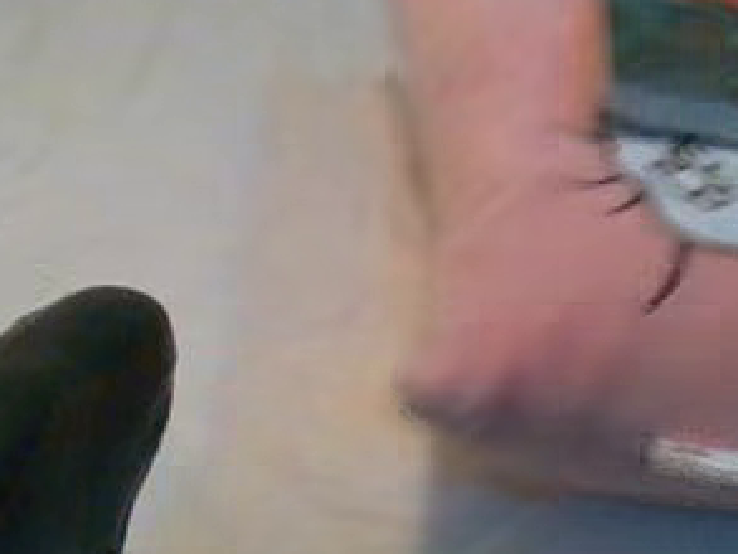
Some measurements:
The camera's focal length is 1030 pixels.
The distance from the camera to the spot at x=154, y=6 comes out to 791mm.
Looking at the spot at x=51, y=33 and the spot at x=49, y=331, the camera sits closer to the spot at x=49, y=331.
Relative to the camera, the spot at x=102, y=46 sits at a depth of 712mm.
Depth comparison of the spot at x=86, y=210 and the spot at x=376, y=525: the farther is the spot at x=86, y=210.
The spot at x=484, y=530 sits 360mm from the camera.
